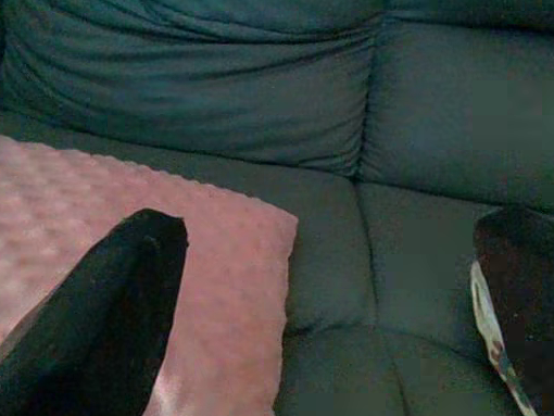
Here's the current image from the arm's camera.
Report the depth value at the surface at (1, 92). Give it in millimeters. Tell me briefly.
578 millimetres from the camera.
What is the direct line distance between the surface at (447, 193) and the surface at (223, 84)? Give it in millimeters. Tell me briefly.
My estimate is 328 millimetres.
depth of the surface at (413, 374)
Give it in millimeters. Tell me briefly.
Roughly 322 millimetres.
Please tell me the depth of the surface at (441, 277) as seen from the camera. Give it in millimeters. Tell me briefly.
421 millimetres or so.
